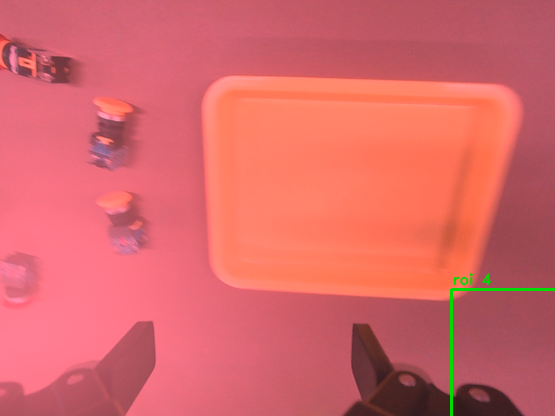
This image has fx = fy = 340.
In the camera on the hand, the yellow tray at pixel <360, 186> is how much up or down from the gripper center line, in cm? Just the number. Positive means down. -5.8
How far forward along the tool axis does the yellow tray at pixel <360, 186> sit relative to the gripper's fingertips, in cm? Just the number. 25.8
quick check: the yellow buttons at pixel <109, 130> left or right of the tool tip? left
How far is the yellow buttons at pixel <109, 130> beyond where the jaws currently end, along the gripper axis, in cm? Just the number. 23.5
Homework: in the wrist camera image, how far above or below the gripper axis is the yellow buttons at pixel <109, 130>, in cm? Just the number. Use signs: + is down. -12.4
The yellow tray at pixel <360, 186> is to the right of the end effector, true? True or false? True.
